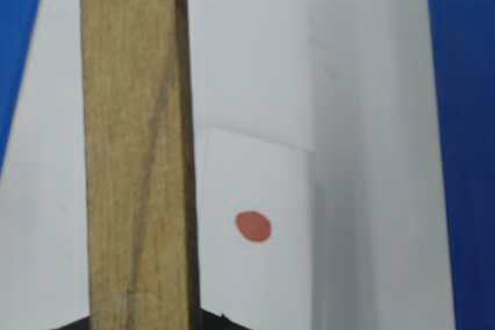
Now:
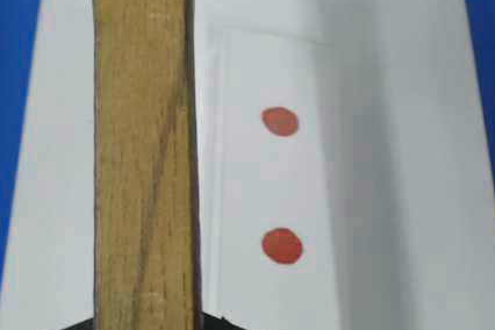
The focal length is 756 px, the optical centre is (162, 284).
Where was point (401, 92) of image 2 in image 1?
[368, 199]
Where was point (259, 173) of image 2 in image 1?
[228, 276]
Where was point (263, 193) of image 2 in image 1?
[230, 297]
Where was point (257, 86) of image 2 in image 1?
[230, 184]
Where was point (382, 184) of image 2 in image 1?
[346, 292]
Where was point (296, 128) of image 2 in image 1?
[267, 231]
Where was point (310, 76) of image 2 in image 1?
[283, 177]
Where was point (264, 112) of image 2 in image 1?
[236, 211]
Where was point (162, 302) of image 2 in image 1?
moved
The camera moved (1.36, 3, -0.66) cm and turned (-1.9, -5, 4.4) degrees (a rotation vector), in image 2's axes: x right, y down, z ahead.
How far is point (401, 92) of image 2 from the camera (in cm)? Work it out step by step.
In image 1: (368, 199)
Lens distortion: small
Corrected for the turn = (368, 199) rotated by (1.9, 5, -4.4) degrees = (433, 152)
Shift in y = 152 - 92 = 60 px
Pixels from centre = 152 - 284 = -132 px
Depth = (focal length * move down - pixels from centre * move ahead) / shift = (756 * 3 - (-132) * (-0.66)) / 60 = (2268 - 87.12) / 60 = 2180.88 / 60 = 36.3 cm
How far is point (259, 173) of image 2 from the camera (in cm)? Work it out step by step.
In image 1: (228, 276)
Lens distortion: small
Corrected for the turn = (228, 276) rotated by (1.9, 5, -4.4) degrees = (293, 243)
Shift in y = 243 - 173 = 70 px
Pixels from centre = 243 - 284 = -41 px
Depth = (focal length * move down - pixels from centre * move ahead) / shift = (756 * 3 - (-41) * (-0.66)) / 70 = (2268 - 27.06) / 70 = 2240.94 / 70 = 32.0 cm
